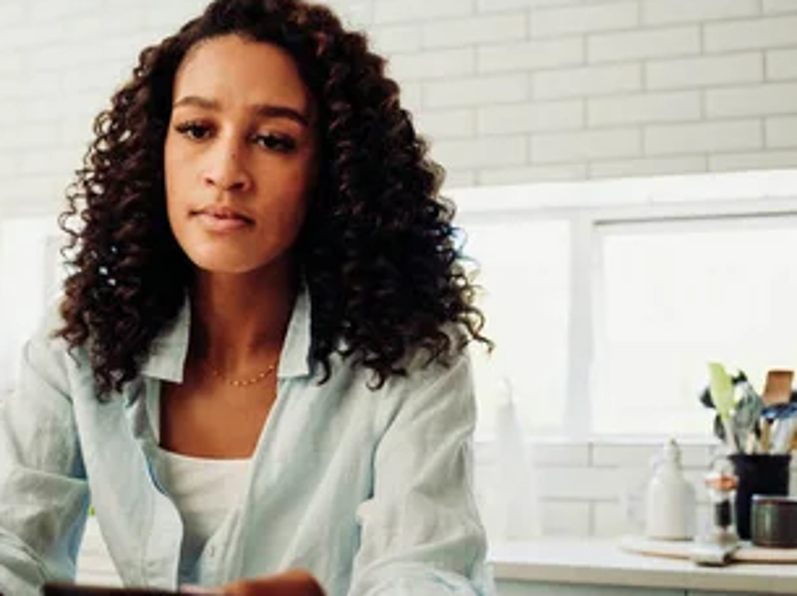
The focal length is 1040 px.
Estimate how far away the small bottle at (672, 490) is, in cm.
225.9
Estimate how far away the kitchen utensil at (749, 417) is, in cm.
224.2
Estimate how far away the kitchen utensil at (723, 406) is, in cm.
230.9
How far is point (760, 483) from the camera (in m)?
2.203
